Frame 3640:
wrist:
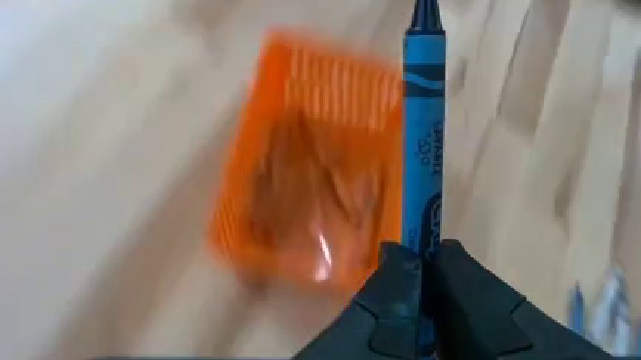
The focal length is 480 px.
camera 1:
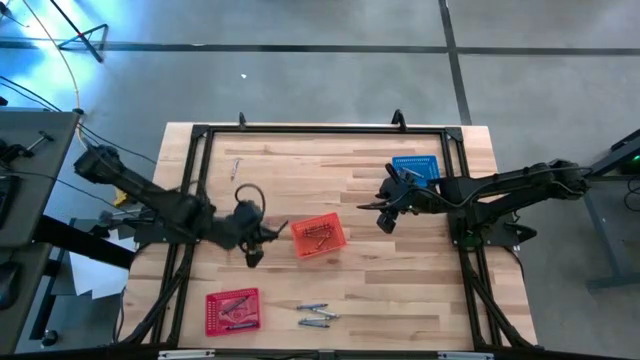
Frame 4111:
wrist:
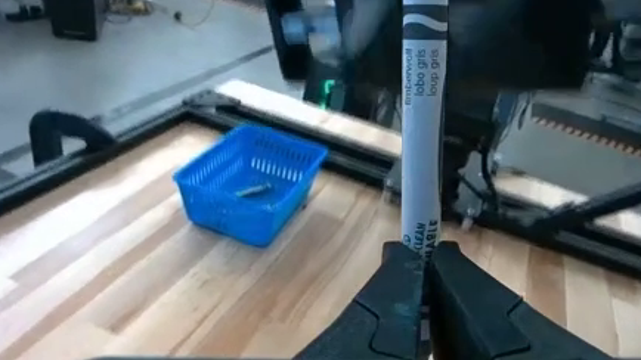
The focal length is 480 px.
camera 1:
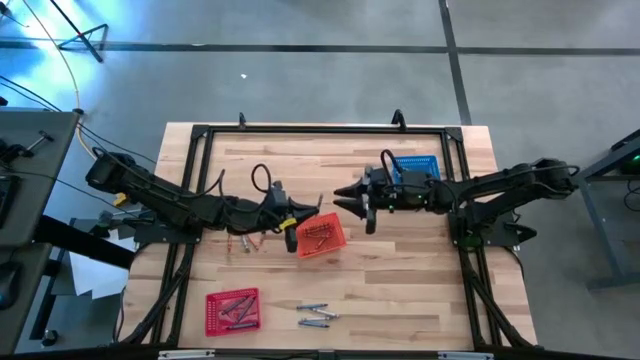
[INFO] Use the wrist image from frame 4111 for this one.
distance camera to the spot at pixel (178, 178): 19.3 inches
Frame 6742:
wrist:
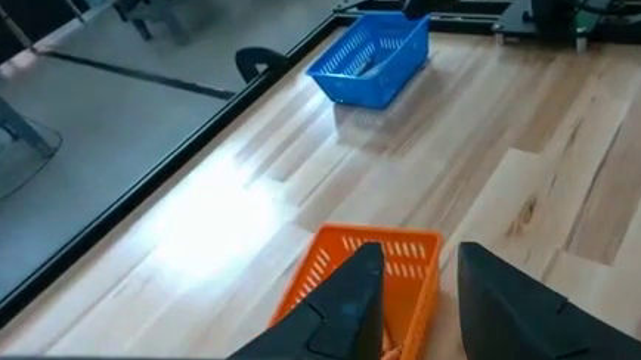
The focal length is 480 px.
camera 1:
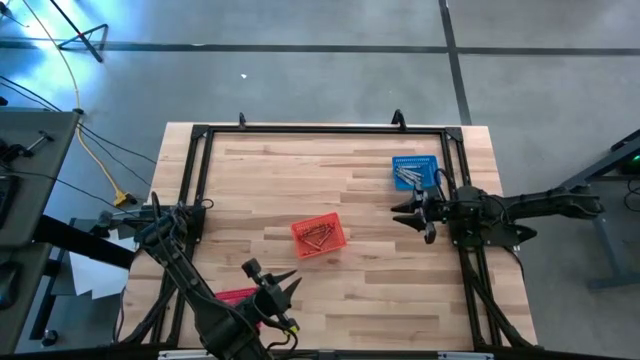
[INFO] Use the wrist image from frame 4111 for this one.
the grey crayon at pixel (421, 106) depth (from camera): 3.6 inches
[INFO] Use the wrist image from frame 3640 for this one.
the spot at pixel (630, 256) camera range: 14.0 inches
